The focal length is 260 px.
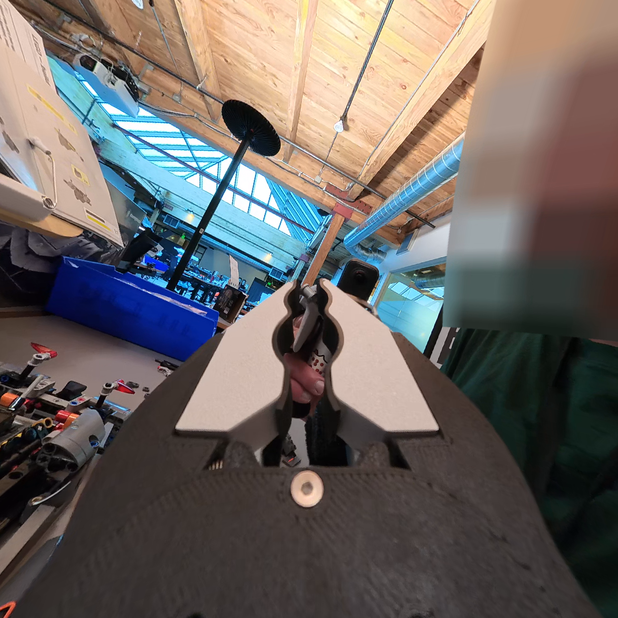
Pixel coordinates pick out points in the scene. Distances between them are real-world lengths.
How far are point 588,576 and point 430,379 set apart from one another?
0.791 ft

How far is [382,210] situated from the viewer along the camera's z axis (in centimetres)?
336.1

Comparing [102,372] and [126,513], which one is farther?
[102,372]

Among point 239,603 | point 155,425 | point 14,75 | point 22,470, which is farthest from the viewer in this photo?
point 14,75

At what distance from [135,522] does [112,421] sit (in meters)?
0.245

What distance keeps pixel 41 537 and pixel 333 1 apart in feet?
11.173

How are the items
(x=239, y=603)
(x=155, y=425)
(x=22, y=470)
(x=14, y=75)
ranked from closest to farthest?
(x=239, y=603)
(x=155, y=425)
(x=22, y=470)
(x=14, y=75)

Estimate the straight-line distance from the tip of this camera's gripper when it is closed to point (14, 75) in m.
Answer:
0.402

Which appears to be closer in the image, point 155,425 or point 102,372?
point 155,425

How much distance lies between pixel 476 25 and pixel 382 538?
9.038 ft

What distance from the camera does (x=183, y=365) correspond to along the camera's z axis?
0.081 meters

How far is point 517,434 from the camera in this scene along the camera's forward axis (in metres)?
0.249

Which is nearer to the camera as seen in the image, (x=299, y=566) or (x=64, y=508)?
(x=299, y=566)

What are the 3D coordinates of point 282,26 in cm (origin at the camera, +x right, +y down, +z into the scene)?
(-26.5, -278.9, 255.7)

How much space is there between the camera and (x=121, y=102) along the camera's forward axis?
11.848 feet

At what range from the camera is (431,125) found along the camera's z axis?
111.38 inches

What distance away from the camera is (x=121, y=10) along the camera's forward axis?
324.0cm

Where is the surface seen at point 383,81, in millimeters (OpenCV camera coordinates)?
(756, -2302, 2621)

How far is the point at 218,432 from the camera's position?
0.206 feet

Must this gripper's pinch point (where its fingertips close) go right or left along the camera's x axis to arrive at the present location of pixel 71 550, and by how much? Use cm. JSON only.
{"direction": "left", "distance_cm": 4.1}

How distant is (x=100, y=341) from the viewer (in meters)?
0.444

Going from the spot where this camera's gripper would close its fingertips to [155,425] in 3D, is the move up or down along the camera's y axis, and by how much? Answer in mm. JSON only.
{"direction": "down", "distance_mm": 44}

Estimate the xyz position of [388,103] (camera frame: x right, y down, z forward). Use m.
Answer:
(0.865, -2.247, 2.839)

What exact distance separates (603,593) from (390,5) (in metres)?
3.132

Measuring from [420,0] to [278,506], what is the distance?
310.7 centimetres

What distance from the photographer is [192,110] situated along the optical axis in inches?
161.92

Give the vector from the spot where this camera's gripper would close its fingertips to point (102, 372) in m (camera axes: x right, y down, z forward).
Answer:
(-0.282, 0.102, 0.203)
